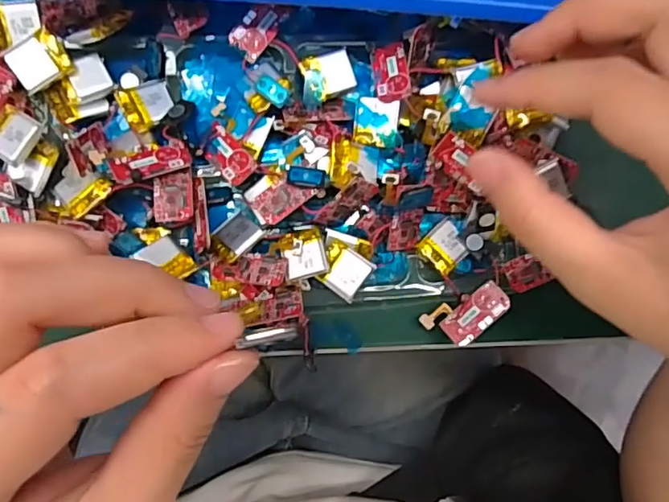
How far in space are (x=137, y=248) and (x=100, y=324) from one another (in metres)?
0.098

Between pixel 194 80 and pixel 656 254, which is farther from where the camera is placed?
pixel 194 80

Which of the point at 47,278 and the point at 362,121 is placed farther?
the point at 362,121

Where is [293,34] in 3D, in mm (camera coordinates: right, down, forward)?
(-17, -91, 236)

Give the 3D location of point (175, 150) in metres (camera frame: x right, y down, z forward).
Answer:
(-0.062, -0.039, 0.218)

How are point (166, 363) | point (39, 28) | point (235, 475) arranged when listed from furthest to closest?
1. point (235, 475)
2. point (39, 28)
3. point (166, 363)

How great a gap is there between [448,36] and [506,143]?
6.0 cm

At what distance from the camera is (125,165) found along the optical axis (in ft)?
0.686

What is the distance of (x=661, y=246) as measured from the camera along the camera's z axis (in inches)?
6.42

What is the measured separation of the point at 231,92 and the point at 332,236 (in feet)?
0.244

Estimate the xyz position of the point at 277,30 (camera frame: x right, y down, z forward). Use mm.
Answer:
(-24, -92, 233)

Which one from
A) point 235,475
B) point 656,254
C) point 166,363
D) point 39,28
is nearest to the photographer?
point 166,363

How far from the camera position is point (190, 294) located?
13.8cm

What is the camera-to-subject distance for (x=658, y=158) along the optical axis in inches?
6.00

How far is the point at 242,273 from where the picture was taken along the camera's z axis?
0.222 meters

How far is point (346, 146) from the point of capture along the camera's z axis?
22.4 centimetres

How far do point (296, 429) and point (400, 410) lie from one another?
0.235 ft

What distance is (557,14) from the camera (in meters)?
0.175

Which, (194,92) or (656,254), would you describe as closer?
(656,254)

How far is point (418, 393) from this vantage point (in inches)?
14.99

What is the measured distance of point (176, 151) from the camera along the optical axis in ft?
0.717

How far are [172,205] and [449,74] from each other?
12.6 centimetres

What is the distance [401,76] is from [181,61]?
91 millimetres
